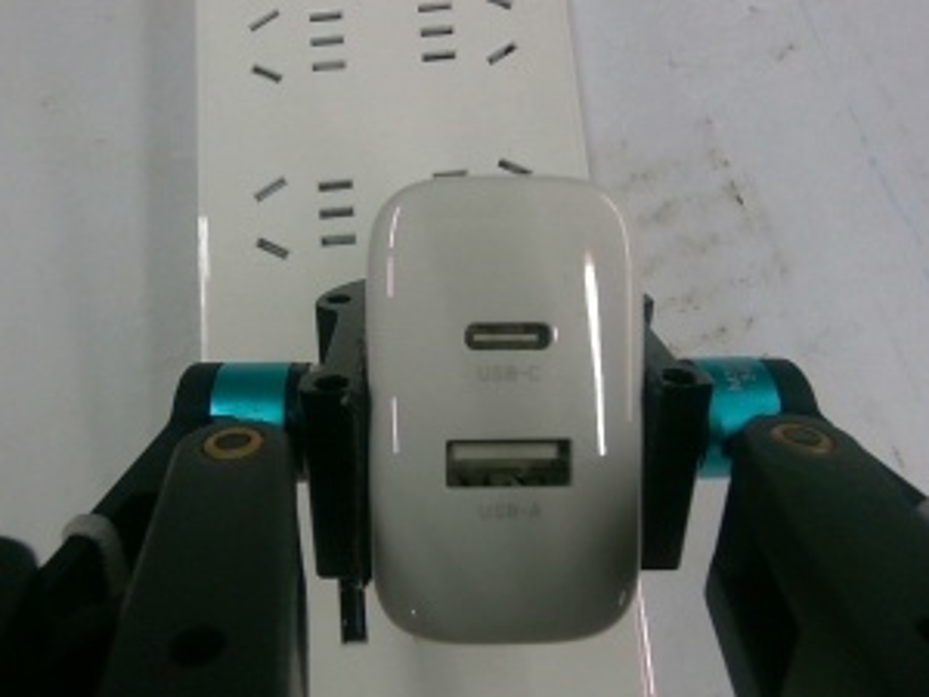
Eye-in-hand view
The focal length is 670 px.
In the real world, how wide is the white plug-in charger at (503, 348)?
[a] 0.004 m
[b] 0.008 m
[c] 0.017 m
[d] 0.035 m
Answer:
[d]
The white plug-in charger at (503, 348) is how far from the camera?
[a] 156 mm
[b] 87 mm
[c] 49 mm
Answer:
[b]
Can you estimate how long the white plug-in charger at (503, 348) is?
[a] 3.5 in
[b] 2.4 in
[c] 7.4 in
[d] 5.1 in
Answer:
[b]
